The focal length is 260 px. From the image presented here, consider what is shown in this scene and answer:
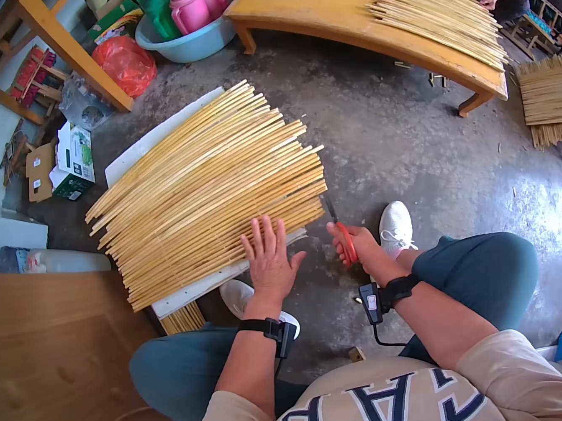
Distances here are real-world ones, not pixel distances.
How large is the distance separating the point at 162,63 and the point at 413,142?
3.500 feet

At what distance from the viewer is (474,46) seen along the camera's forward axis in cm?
52.9

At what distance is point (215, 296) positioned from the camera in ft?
2.351

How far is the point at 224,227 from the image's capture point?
52.3 cm

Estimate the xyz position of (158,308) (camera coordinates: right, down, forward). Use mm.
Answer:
(-294, 224, 522)

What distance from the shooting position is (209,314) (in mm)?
716

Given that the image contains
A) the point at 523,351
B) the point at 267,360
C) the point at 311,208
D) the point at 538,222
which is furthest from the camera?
the point at 538,222

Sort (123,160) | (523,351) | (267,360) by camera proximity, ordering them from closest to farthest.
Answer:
(523,351) < (267,360) < (123,160)

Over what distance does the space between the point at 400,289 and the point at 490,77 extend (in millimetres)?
733

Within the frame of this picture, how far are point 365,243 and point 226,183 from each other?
0.307 meters

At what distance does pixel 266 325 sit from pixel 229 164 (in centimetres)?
33.5

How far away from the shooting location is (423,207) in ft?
2.379

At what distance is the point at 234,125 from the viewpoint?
557mm

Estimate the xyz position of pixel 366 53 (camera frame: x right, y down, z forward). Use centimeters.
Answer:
(30.7, -61.0, 81.5)

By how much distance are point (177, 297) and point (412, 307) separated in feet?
1.561

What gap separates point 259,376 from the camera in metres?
0.323

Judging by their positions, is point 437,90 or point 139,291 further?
point 437,90

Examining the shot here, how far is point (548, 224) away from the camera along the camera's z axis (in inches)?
25.55

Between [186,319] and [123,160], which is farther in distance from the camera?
[186,319]

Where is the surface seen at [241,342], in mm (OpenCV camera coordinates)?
(-69, 210, 371)

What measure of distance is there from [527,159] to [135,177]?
4.623 feet

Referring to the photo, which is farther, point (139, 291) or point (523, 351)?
point (139, 291)

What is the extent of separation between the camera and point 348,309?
69.7 centimetres
